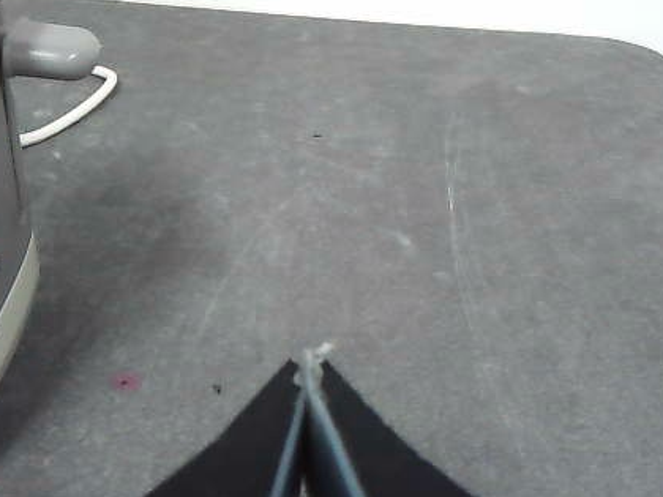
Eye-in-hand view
Is the separation between the point at (423, 56) and the camera under 48 cm? Reply YES or NO.
Answer:
NO.
For my depth test, please say which of the point at (461, 191) and the point at (535, 425) is the farther object.
Answer:
Depth comparison of the point at (461, 191) and the point at (535, 425): the farther is the point at (461, 191).
Is the point at (235, 346) nearer to the camera than the point at (659, 160), or the other way round?
Answer:
Between the point at (659, 160) and the point at (235, 346), the one that comes first in depth is the point at (235, 346).
which is deeper the point at (370, 175) or the point at (561, 292)
Answer:
Comparing the point at (561, 292) and the point at (370, 175), the more distant object is the point at (370, 175).
